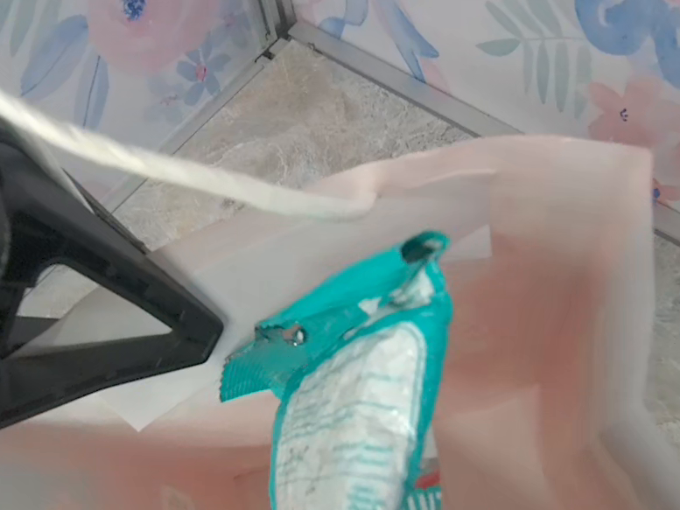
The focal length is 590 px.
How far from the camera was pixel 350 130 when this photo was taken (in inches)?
22.44

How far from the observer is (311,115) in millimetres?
590

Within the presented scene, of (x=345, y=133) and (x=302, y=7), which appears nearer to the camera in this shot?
(x=345, y=133)

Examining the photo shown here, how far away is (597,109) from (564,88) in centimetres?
3.1

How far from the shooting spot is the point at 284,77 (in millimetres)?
624

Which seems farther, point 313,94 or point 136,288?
point 313,94

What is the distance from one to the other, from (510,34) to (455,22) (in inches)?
2.17

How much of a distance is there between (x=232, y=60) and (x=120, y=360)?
0.59 m

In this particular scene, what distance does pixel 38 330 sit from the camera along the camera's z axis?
165 millimetres

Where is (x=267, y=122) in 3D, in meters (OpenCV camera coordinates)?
(-0.072, -0.115, 0.596)

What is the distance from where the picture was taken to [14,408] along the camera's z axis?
14.3 cm

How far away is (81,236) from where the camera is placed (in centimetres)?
13.7

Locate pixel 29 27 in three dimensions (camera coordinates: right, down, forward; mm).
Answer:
(-259, -172, 523)

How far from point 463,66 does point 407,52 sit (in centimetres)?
6.6

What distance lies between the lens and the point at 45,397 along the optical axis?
150 mm

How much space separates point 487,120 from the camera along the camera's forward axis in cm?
56.4

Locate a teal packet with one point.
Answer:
(355, 450)
